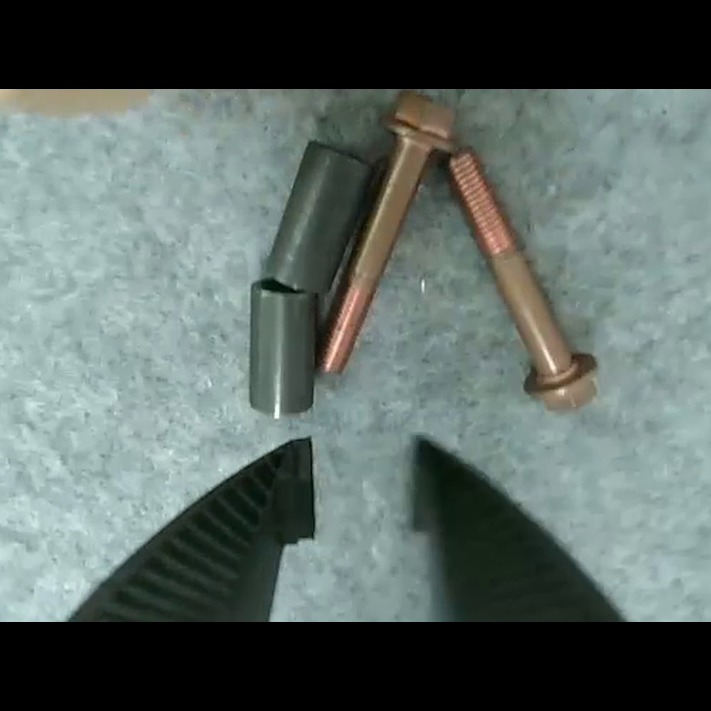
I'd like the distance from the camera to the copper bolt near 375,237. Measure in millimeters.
approx. 163 mm
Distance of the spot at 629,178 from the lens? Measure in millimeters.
approx. 170 mm
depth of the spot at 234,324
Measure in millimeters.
approx. 181 mm
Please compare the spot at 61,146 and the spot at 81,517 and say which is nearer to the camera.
the spot at 61,146
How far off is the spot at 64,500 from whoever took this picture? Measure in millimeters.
approx. 200 mm
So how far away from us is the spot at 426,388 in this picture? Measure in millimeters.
approx. 190 mm
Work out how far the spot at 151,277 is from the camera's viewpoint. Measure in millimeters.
approx. 176 mm
